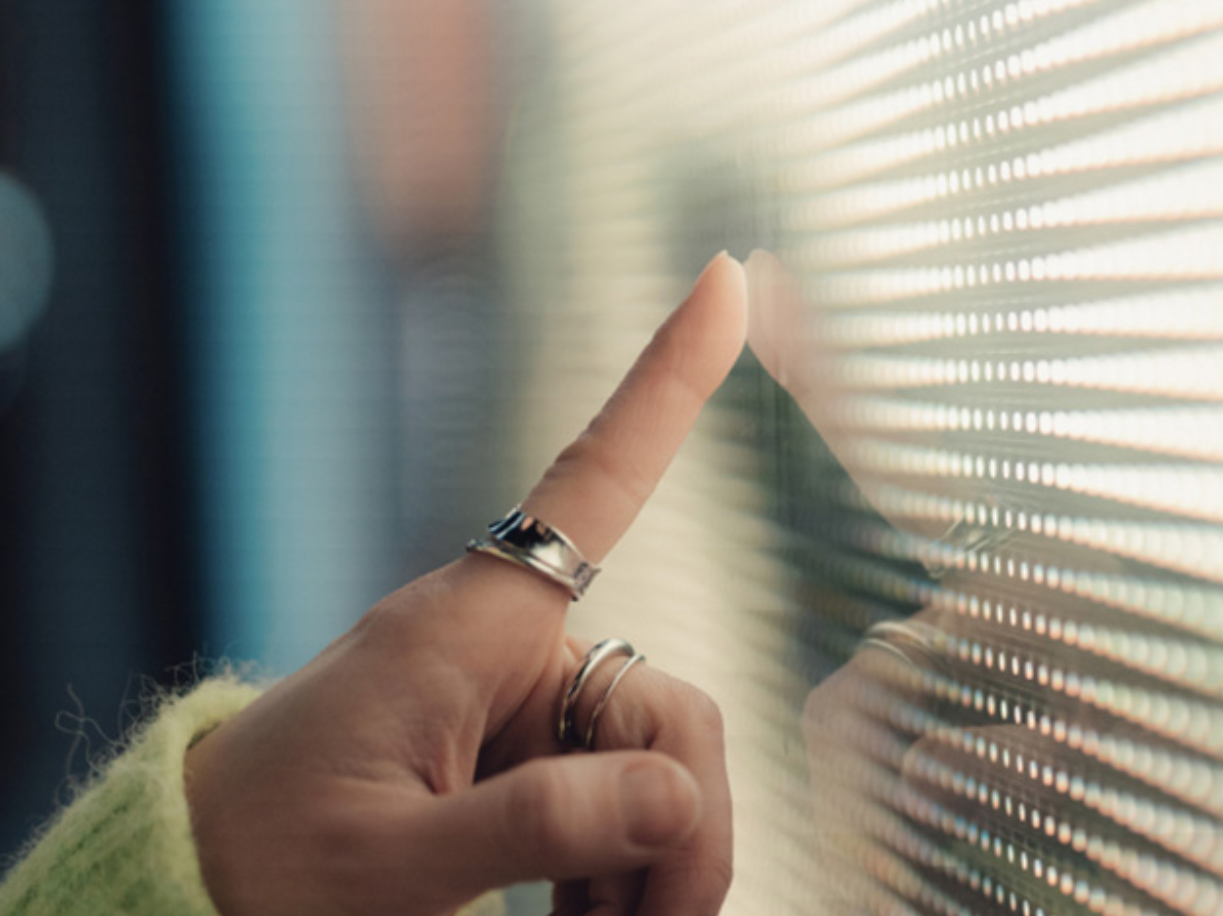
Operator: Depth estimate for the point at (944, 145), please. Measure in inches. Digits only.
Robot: 9.5
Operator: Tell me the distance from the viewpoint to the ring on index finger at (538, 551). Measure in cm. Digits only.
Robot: 24.7
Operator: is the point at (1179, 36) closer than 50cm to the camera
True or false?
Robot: true
